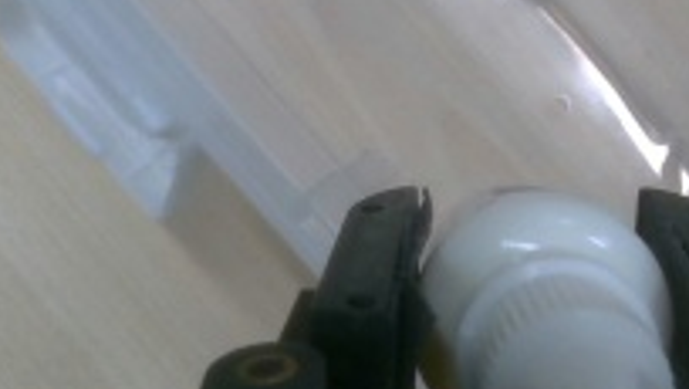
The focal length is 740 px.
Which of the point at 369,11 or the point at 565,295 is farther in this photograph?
the point at 369,11

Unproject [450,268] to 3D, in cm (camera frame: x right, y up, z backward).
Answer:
(1.3, -0.9, -8.5)

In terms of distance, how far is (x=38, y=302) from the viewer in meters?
0.271

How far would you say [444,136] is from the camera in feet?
0.811

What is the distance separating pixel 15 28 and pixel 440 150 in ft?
0.420

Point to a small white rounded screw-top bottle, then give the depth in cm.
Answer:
(545, 343), 7.0 cm

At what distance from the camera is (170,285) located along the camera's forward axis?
0.264 metres

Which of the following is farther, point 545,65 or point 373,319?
point 545,65

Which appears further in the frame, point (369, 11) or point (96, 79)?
point (369, 11)

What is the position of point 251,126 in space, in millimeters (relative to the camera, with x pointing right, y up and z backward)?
(-30, 23, -258)

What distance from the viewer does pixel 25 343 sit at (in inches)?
10.72

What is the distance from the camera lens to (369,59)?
9.86 inches

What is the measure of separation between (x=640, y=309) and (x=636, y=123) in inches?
7.11

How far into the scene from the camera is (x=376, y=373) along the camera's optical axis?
7.5 centimetres

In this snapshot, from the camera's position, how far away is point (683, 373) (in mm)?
79

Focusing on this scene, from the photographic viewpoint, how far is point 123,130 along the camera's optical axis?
199 mm

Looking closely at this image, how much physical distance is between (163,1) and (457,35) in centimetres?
10.0

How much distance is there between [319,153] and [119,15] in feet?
0.346
